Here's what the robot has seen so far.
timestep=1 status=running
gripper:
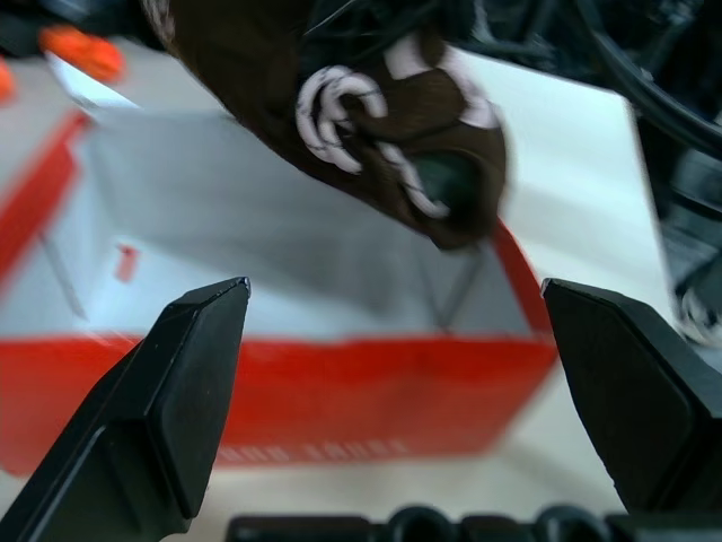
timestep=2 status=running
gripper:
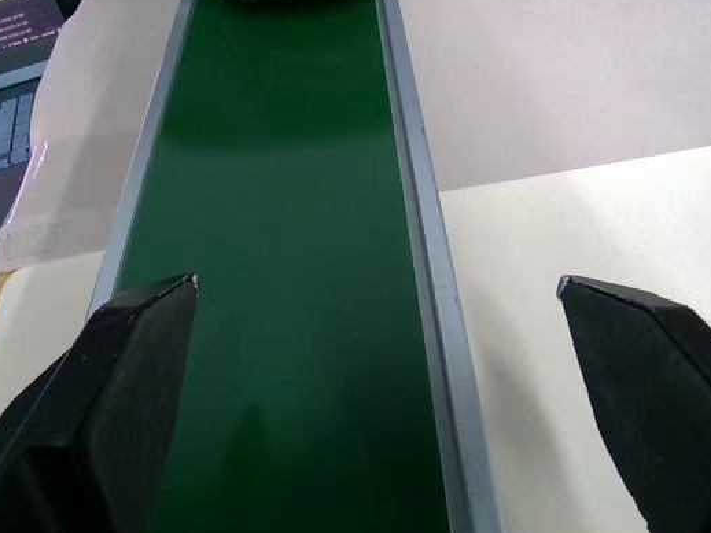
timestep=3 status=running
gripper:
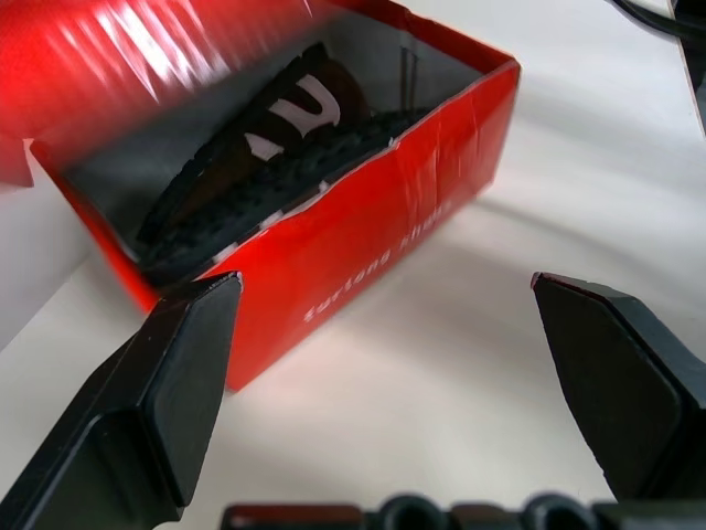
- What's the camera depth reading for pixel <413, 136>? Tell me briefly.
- Pixel <413, 136> has a depth from the camera of 17.6 centimetres.
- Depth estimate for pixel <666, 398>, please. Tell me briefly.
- The depth at pixel <666, 398> is 6.2 centimetres.
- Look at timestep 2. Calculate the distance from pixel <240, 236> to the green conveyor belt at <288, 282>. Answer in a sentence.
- In the real scene, pixel <240, 236> and the green conveyor belt at <288, 282> are separated by 1.9 centimetres, point to point.
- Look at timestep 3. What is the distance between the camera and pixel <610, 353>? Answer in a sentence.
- The estimated depth of pixel <610, 353> from the camera is 7.4 centimetres.
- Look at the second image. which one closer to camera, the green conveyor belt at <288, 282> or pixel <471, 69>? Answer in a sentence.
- For the green conveyor belt at <288, 282> versus pixel <471, 69>, closer to the camera is the green conveyor belt at <288, 282>.
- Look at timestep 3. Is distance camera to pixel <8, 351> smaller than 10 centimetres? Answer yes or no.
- No.
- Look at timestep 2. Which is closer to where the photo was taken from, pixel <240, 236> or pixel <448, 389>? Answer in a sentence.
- Comparing how far pixel <240, 236> and pixel <448, 389> are from the camera, the nearer is pixel <448, 389>.
